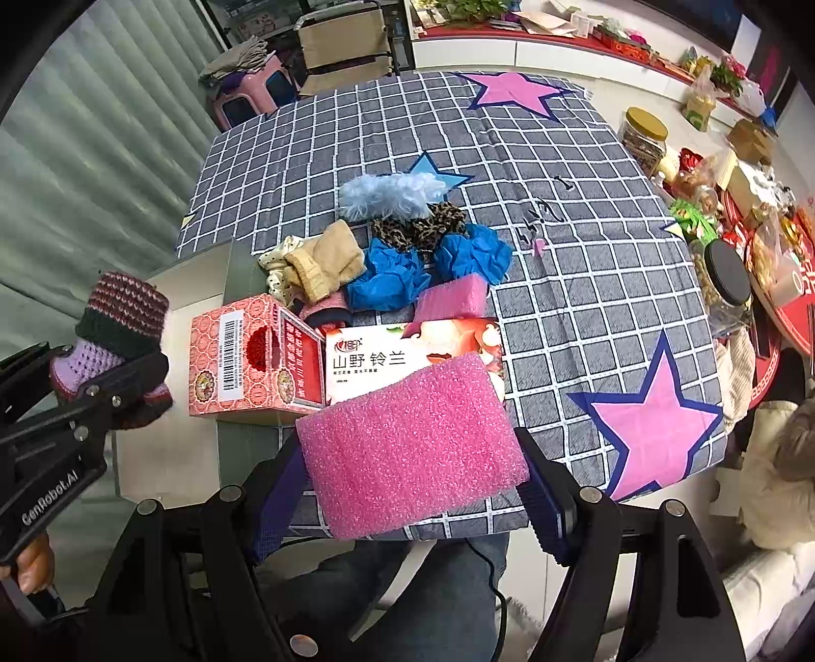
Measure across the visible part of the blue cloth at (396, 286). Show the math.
True size ≈ 6.1 cm
Edges: (366, 269), (417, 298)
Apparent size = sqrt((417 - 366)^2 + (298 - 269)^2) = 59 px
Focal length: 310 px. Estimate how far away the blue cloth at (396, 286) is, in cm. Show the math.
Depth = focal length * true size / apparent size = 310 * 6.1 / 59 = 32.1 cm
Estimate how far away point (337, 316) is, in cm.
31.0
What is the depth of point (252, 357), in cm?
18.5
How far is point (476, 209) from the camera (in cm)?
36.2
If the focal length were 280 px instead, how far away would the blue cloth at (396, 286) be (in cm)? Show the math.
Depth = focal length * true size / apparent size = 280 * 6.1 / 59 = 28.9 cm
